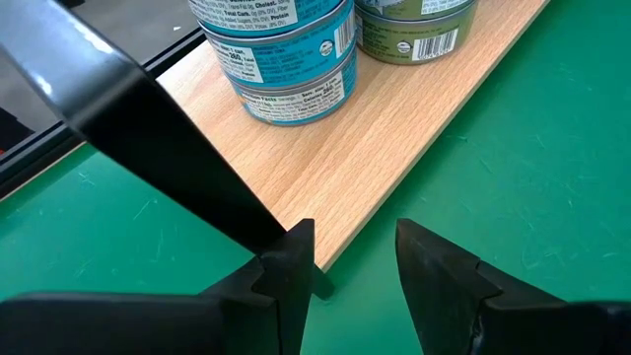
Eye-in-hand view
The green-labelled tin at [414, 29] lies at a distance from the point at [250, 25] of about 103 millimetres.
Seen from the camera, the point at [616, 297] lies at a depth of 176 millimetres.
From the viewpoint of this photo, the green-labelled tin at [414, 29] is 190 millimetres away.
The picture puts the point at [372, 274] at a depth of 199 millimetres.
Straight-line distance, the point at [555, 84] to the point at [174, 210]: 312 millimetres.
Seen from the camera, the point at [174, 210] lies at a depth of 241 millimetres.
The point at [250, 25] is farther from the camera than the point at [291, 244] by 58 millimetres.
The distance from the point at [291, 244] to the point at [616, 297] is 201 millimetres.
